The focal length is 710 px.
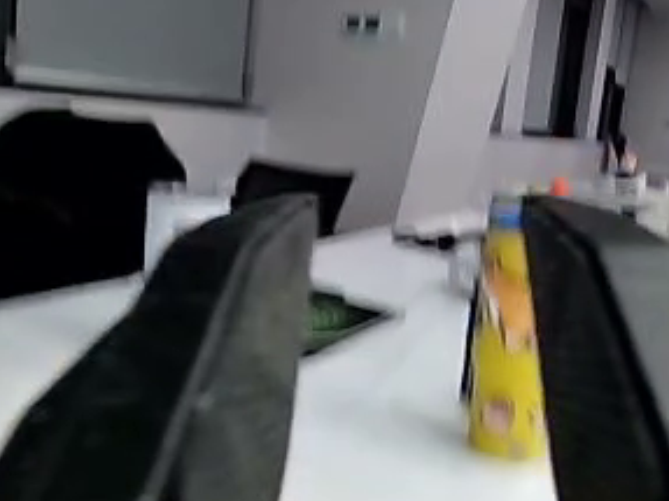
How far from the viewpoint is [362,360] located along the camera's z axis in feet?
2.66

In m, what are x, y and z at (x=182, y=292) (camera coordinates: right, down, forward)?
(-0.015, 0.004, 0.073)

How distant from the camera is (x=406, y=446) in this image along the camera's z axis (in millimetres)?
612

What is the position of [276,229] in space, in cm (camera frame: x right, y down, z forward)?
(-0.7, -0.3, 8.3)

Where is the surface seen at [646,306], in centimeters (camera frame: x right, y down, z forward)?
(3.0, 0.5, 6.5)

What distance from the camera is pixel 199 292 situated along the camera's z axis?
7.3 cm

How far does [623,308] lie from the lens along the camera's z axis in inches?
2.57

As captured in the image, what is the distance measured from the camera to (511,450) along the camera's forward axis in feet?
1.93

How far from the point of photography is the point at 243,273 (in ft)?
0.24

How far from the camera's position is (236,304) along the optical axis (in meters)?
0.07

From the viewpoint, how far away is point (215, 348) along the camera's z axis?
67 mm

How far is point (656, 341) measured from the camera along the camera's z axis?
0.06m
